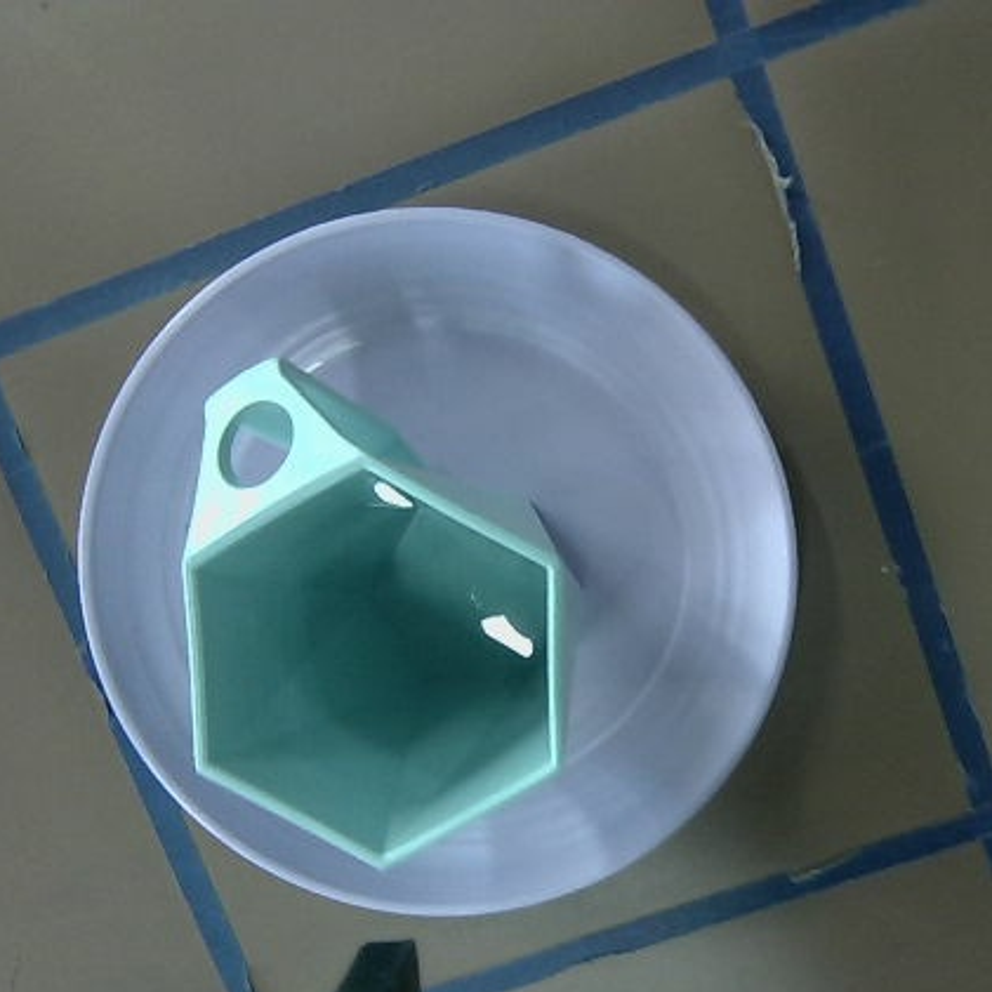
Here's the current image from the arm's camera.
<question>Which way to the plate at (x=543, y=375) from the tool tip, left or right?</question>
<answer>Left.</answer>
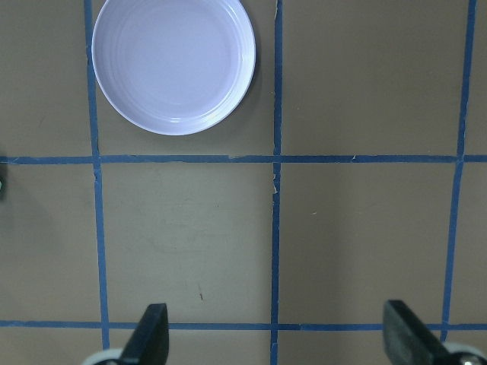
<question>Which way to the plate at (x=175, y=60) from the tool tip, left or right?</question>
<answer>Left.</answer>
